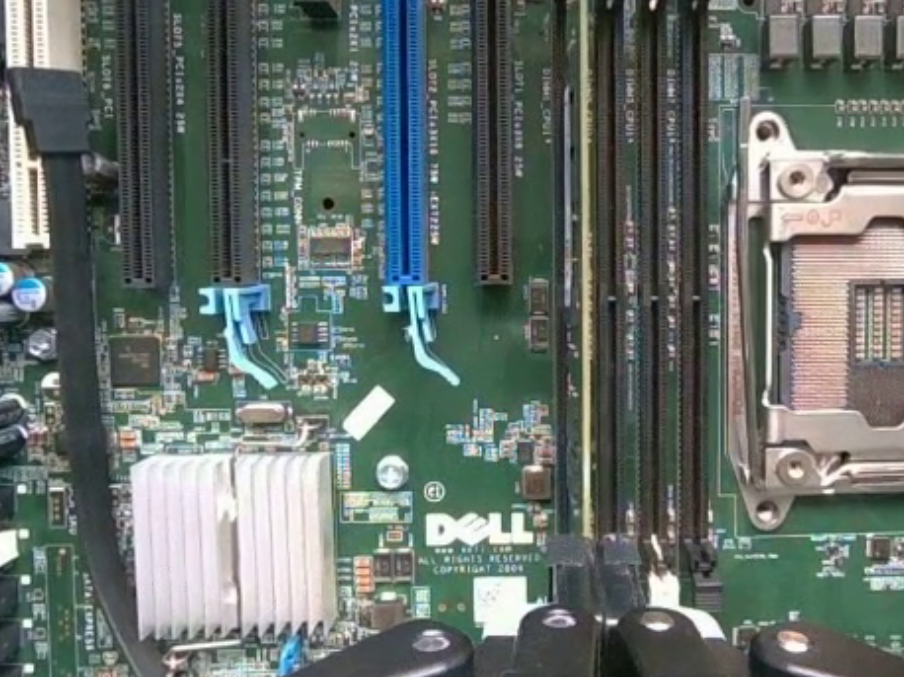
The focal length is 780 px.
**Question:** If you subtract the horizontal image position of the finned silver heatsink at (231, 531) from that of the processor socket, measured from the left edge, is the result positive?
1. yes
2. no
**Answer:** 1

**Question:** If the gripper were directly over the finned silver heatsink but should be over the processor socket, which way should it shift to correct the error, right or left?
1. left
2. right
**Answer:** 2

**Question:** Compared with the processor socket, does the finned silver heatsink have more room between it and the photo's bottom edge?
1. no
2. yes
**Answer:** 1

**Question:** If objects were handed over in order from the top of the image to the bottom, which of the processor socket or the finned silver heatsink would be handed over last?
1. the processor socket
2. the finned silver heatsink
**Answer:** 2

